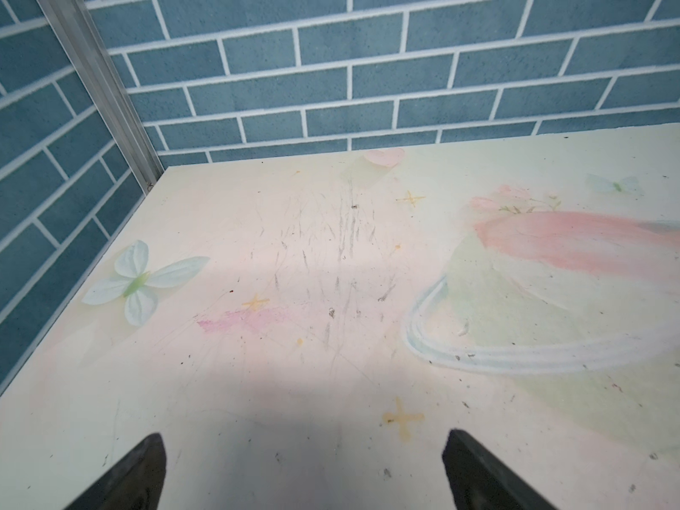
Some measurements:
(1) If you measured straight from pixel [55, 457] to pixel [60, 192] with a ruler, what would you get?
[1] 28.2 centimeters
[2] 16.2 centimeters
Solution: 1
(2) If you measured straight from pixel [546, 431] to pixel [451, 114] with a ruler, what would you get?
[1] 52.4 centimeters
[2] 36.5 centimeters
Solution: 2
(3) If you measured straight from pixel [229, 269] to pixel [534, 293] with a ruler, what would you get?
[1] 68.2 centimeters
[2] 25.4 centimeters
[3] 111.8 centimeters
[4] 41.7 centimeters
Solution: 2
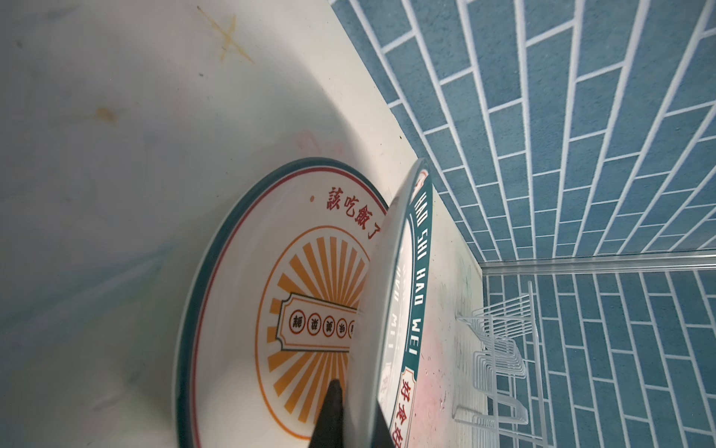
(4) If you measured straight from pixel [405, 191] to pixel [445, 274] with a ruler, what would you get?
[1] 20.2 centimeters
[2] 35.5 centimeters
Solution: 2
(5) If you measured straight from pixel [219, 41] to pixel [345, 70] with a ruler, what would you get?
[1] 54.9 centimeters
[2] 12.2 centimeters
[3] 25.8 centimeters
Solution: 2
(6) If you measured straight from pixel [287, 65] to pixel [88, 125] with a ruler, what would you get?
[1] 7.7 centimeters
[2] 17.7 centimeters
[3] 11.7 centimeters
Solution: 3
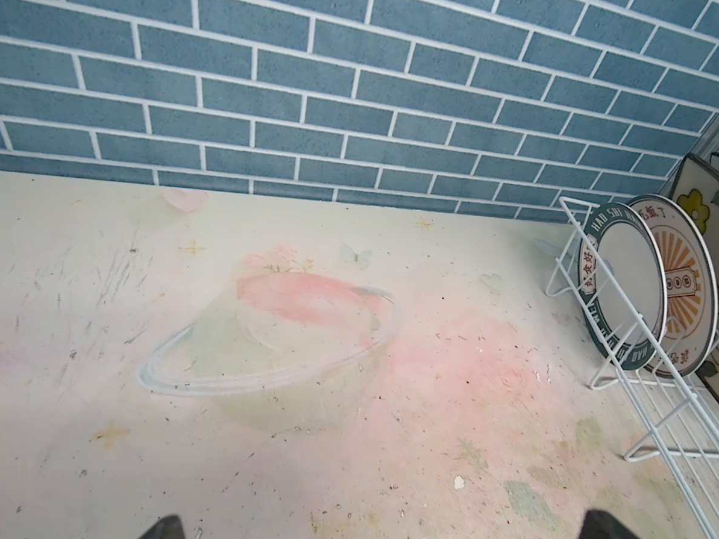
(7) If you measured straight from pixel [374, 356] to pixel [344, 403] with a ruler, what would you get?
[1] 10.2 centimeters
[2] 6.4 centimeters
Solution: 2
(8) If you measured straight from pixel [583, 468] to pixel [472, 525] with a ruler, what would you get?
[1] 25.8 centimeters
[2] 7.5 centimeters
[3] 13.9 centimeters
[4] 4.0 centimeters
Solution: 3
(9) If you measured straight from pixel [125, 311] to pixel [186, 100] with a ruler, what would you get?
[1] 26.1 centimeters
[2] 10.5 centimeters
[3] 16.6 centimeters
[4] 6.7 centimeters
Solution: 1
